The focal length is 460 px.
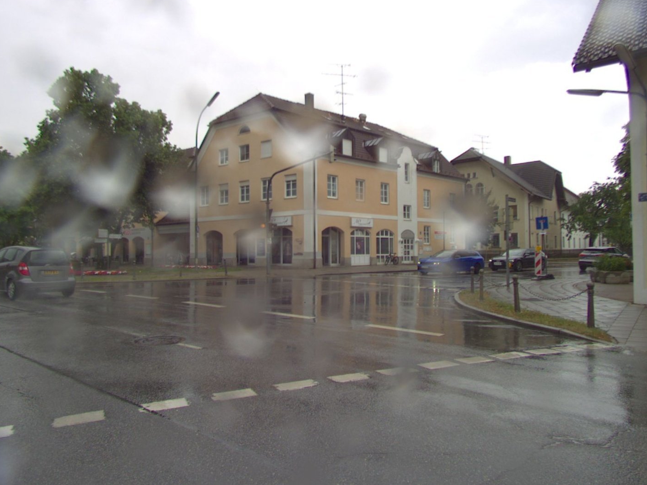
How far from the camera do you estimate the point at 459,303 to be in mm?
13469

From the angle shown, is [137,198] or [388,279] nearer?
[137,198]

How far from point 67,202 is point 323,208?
1687 cm

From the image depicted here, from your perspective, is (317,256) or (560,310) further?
(317,256)

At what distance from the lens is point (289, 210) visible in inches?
1275

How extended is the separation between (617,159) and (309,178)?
1993 centimetres

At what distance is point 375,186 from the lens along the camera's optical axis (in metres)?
36.5

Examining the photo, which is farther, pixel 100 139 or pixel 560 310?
pixel 100 139

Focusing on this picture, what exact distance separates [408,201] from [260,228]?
13.4m

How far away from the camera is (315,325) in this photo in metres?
31.4

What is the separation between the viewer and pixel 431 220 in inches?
1644

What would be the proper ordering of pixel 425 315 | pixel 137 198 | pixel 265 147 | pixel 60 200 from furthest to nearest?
pixel 425 315, pixel 265 147, pixel 137 198, pixel 60 200

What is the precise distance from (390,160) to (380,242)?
24.9 feet

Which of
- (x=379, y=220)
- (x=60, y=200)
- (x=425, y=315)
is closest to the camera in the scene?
(x=60, y=200)

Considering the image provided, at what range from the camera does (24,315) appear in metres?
9.82

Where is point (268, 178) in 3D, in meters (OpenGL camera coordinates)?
(-4.07, 4.58, -33.53)

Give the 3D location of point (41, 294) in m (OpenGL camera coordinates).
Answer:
(-7.53, -1.37, -11.73)

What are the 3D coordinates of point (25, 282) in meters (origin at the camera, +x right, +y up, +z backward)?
(-8.16, -1.08, -12.00)

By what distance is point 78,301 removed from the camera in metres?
12.4

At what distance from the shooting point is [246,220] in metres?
34.7

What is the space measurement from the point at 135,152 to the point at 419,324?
86.9 feet

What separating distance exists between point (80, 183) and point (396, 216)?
78.1 feet

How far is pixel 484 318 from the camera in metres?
11.7
